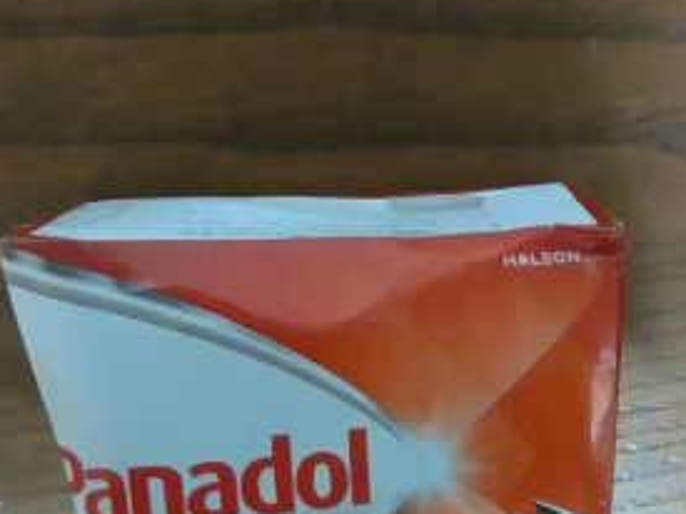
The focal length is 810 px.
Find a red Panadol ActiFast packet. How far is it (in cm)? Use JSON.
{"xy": [325, 360], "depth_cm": 8.8}
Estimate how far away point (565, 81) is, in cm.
11.8
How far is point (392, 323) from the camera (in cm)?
8.9
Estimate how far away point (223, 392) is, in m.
0.087
